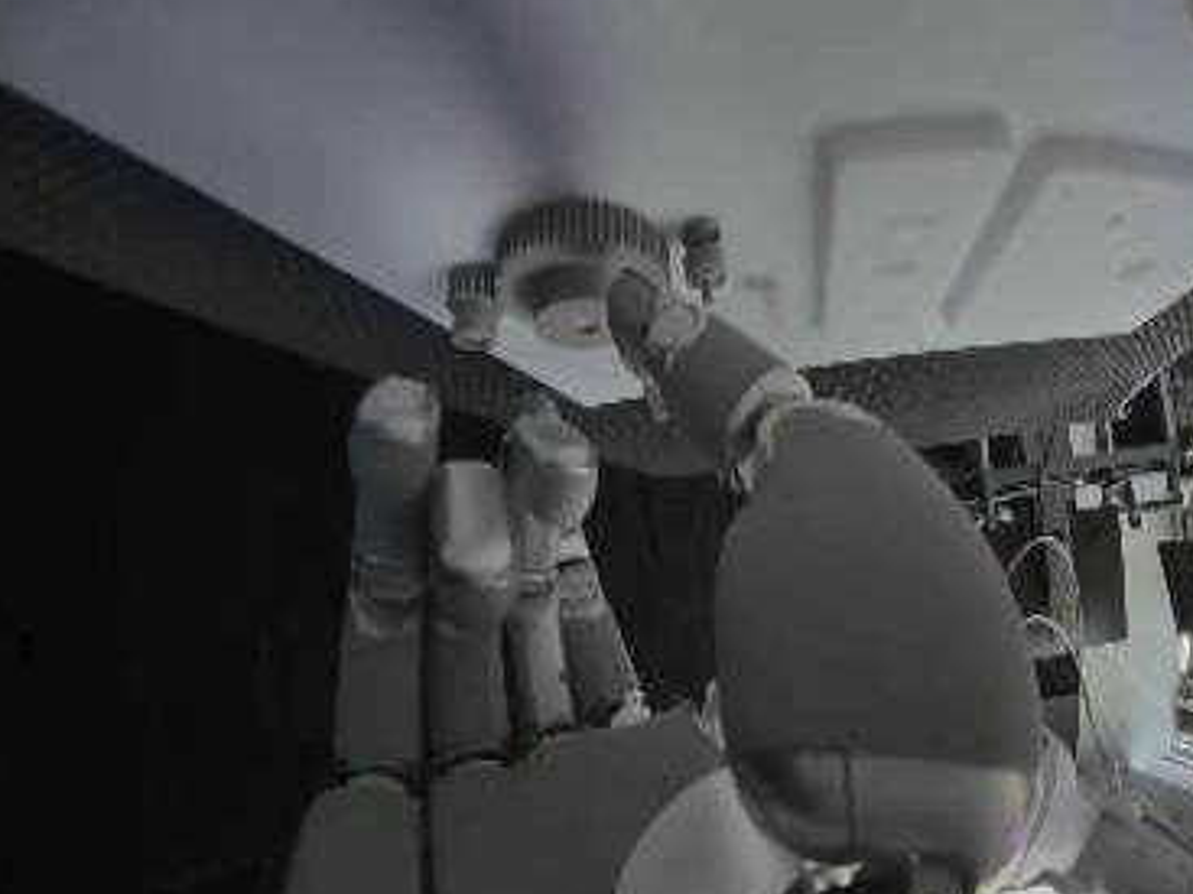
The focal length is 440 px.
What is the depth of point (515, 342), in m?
0.206
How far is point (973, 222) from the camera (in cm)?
11.3
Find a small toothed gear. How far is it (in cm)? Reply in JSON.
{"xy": [557, 258], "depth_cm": 12.1}
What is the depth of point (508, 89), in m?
0.080
